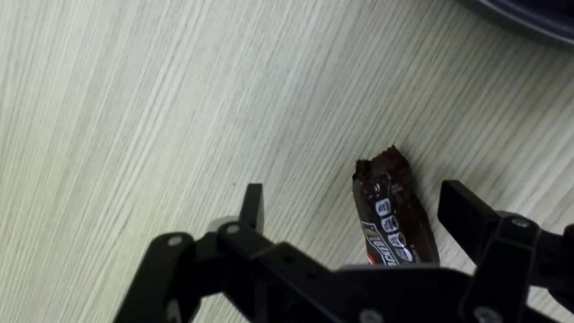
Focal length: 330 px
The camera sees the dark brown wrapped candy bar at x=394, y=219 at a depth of 0.166 m.
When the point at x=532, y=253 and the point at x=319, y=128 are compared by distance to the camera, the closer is the point at x=532, y=253.
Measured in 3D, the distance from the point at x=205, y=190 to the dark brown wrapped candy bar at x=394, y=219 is 0.123 m.
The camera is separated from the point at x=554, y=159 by 0.159 m.
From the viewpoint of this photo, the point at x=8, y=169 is 0.278 m away.
